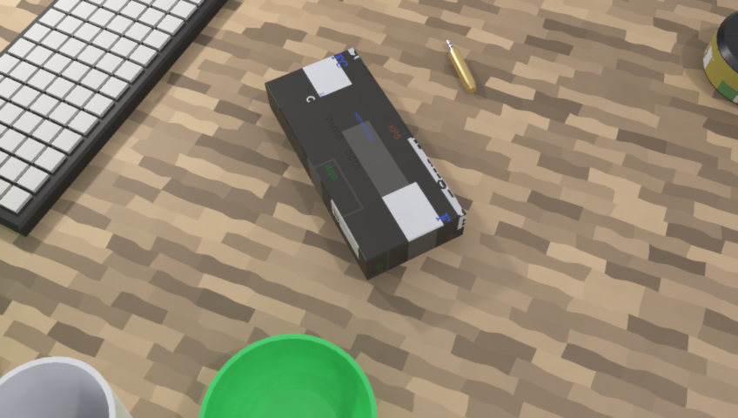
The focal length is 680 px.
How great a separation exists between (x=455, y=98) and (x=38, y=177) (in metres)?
0.320

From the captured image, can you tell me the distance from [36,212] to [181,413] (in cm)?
18.5

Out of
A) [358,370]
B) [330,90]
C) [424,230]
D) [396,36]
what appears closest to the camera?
[358,370]

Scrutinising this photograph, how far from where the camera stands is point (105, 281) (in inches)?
18.44

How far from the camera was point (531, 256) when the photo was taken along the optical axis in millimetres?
470

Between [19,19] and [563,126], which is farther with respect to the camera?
[19,19]

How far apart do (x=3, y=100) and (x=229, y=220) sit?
0.211m

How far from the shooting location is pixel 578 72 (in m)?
0.552

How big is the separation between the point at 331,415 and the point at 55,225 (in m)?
0.246

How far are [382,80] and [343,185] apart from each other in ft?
0.414

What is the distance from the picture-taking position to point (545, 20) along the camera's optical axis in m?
0.582

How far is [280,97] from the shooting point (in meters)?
0.507

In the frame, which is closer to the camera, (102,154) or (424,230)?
(424,230)

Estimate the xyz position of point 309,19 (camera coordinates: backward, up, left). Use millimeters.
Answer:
(-589, 164, 52)

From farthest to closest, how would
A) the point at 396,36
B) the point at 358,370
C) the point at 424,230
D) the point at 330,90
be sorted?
the point at 396,36, the point at 330,90, the point at 424,230, the point at 358,370

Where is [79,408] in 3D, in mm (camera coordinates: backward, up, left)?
(-390, -115, 166)

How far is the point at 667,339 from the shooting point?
43.8 centimetres

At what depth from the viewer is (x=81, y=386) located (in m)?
0.367

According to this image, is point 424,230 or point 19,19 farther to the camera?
point 19,19

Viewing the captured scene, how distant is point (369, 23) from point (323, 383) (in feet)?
1.035

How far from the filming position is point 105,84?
53.5cm

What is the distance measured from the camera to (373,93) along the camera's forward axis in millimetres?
506

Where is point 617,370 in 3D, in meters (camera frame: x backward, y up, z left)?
(-0.429, -0.102, -0.157)
